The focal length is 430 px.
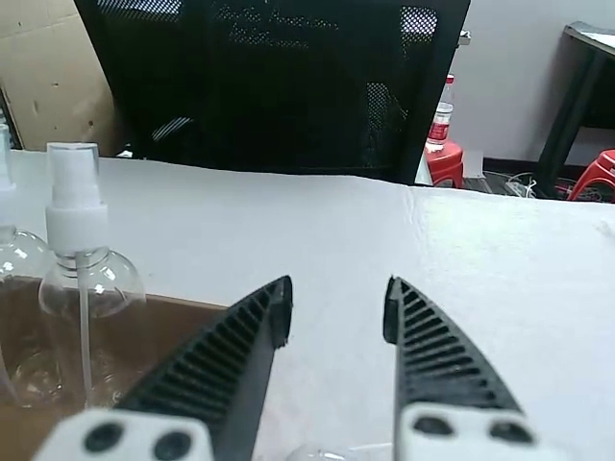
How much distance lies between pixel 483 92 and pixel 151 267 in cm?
200.1

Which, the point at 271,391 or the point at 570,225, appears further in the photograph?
the point at 570,225

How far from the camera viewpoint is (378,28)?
1.563 feet

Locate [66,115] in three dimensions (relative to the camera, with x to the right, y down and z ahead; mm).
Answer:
(-680, -314, 1187)

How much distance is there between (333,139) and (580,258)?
326 millimetres

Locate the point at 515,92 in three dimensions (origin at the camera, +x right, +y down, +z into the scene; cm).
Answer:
(90.8, -62.9, 198.0)

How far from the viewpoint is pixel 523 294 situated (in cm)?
36.4

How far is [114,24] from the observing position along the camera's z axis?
20.59 inches

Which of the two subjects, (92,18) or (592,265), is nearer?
(592,265)

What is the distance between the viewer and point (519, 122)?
6.730 ft

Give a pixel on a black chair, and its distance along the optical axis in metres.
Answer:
(288,87), 0.545 metres

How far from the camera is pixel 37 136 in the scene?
1.080 meters

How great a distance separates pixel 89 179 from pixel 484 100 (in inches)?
83.77

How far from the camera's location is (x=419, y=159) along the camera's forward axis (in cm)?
60.6

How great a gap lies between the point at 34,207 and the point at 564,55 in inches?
83.39

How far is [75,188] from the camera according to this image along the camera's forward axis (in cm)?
16.2

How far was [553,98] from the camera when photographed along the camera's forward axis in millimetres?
1971

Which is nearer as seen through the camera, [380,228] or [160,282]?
[160,282]
